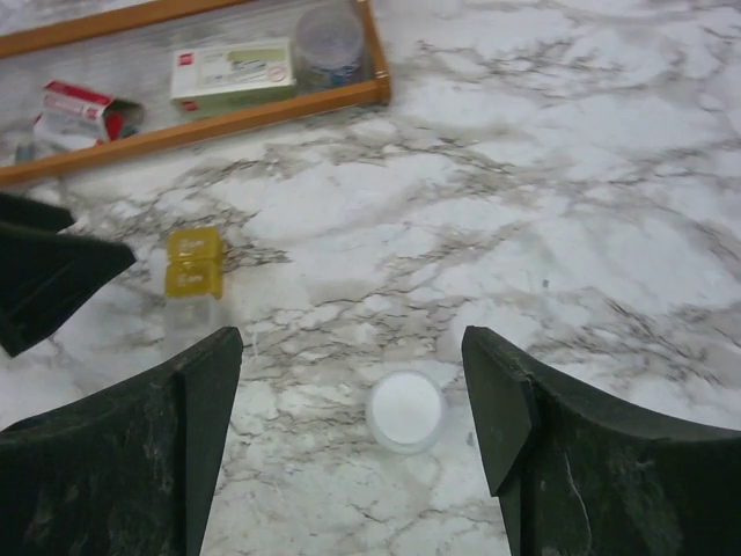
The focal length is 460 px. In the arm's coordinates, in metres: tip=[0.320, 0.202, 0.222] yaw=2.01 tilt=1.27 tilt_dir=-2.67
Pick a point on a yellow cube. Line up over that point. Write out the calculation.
Yellow cube: at (199, 277)
Spot straight below the gripper: (379, 391)
Gap right in the picture ≈ -0.144 m
Gap up in the picture ≈ 0.101 m
Picture right, in the arm's axes = (cos(yaw), sin(yaw)) = (cos(2.01), sin(2.01)) = (-0.425, 0.905)
Picture up, in the arm's axes = (-sin(yaw), cos(yaw)) = (-0.905, -0.425)
Move = gap right × picture right + gap up × picture up = -0.144 × (-0.425, 0.905) + 0.101 × (-0.905, -0.425) = (-0.030, -0.173) m
Goal = tip + move = (0.320, 0.202) + (-0.030, -0.173) = (0.290, 0.029) m
Distance to move = √((-0.030)² + (-0.173)²) = 0.176 m
Lined up to begin with (within 0.02 m)? 0.176 ≥ 0.02, so no
